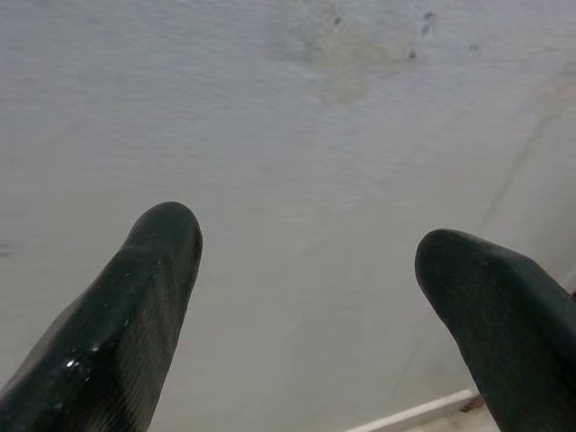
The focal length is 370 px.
Has the point at [556, 28] got more than 0.17m of space between it and the camera?
[A] Yes
[B] No
Answer: [A] Yes
What depth does the camera see the point at [389, 154] at?
[A] 0.312m
[B] 0.204m
Answer: [A] 0.312m
Say whether the point at [184, 235] sits closer to the lens than the point at [258, 242] does.
[A] No
[B] Yes
Answer: [B] Yes
